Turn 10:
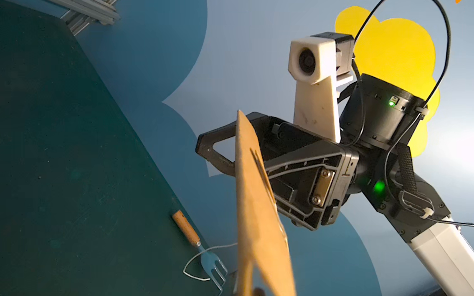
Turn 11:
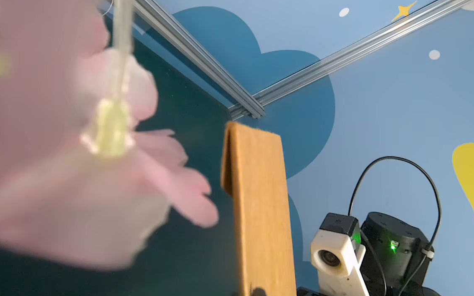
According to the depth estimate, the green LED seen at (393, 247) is 11.5 in from the camera.
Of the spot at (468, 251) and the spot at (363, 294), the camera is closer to the spot at (363, 294).
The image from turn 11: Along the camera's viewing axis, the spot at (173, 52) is 23.9 in out.
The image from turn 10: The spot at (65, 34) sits 23.8 in from the camera.
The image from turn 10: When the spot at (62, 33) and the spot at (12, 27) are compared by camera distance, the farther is the spot at (62, 33).
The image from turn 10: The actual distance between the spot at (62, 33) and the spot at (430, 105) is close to 32.0 in.
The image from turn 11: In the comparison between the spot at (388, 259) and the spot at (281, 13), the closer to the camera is the spot at (388, 259).
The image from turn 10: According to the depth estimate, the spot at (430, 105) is 24.0 in from the camera.
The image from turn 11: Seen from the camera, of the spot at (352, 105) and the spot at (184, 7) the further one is the spot at (352, 105).
